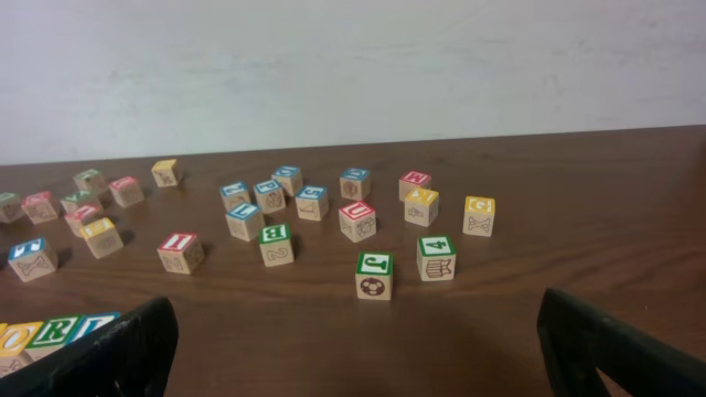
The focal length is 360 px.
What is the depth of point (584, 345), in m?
0.076
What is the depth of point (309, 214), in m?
0.434
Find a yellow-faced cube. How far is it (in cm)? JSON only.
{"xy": [479, 211], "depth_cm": 37.6}
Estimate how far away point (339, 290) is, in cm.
33.6
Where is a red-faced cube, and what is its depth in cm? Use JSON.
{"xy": [356, 214], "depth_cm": 38.8}
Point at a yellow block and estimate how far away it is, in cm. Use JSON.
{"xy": [423, 196], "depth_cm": 40.5}
